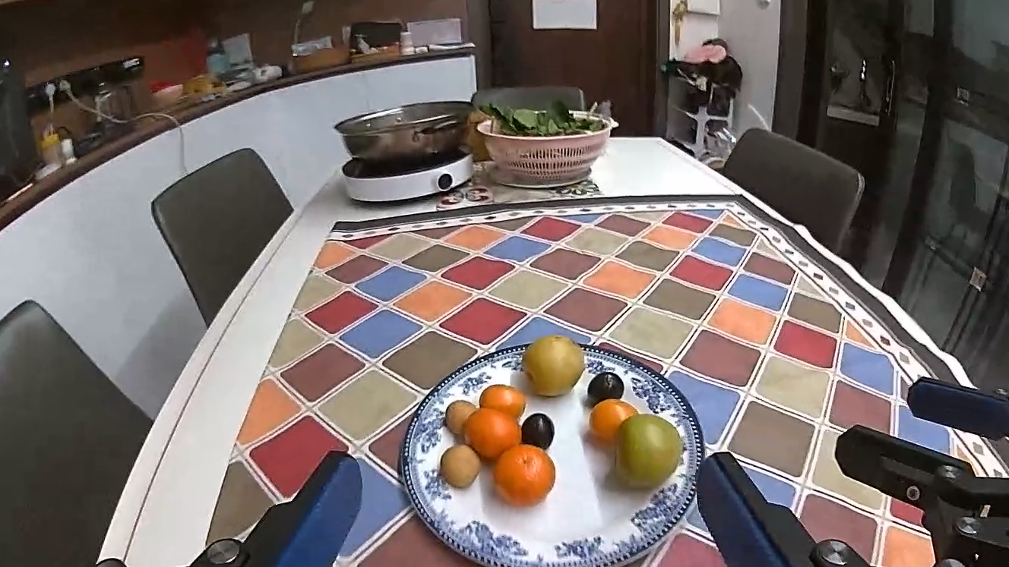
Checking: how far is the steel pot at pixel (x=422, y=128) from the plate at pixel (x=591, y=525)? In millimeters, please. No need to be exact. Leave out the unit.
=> 648
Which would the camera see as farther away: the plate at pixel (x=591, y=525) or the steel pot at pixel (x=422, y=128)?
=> steel pot
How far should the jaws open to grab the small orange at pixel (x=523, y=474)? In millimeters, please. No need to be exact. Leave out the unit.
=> 39
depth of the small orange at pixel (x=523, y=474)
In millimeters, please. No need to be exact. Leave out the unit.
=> 282
